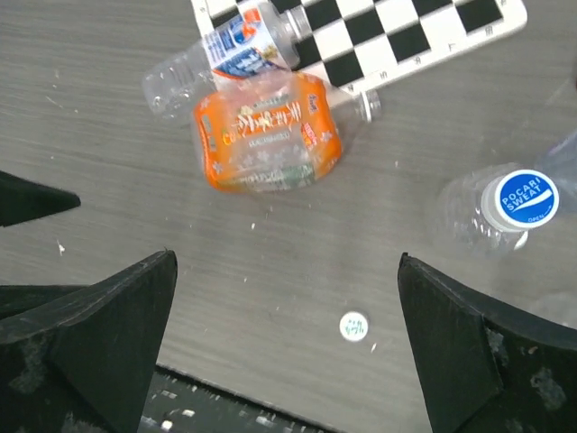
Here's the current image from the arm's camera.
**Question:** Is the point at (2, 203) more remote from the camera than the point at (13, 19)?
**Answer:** No.

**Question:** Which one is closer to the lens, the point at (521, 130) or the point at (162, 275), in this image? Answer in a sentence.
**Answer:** For the point at (521, 130) versus the point at (162, 275), closer to the camera is the point at (162, 275).

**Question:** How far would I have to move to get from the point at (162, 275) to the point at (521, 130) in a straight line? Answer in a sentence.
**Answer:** The estimated distance from the point at (521, 130) to the point at (162, 275) is 0.382 m.

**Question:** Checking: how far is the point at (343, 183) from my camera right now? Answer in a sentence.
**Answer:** The camera depth at the point at (343, 183) is 0.426 m.

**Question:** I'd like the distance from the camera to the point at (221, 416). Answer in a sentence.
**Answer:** From the lens, the point at (221, 416) is about 0.445 m away.

